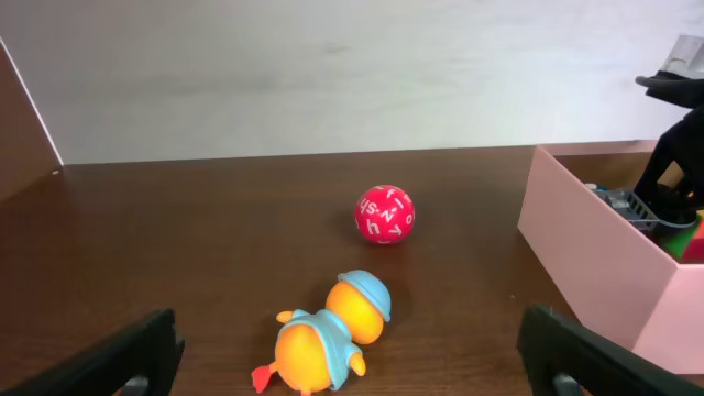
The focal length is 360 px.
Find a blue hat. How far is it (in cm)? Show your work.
Position in the image: (365, 282)
Edges: (349, 271), (390, 307)
Apparent span = √((390 - 349)² + (307 - 271)²) = 55 px
Actual span ≈ 4.3 cm
Distance from the camera = focal length × actual span / apparent span = 360 × 4.3 / 55 = 28.1 cm
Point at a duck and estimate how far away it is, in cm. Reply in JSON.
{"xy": [316, 350], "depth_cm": 23.8}
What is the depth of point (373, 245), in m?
0.404
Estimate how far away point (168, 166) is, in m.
0.633
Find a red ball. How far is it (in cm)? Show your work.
Position in the image: (385, 210)
Edges: (355, 214), (414, 214)
Apparent span = 414 - 355 = 59 px
Actual span ≈ 6.2 cm
Distance from the camera = focal length × actual span / apparent span = 360 × 6.2 / 59 = 37.8 cm
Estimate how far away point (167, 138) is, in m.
0.637
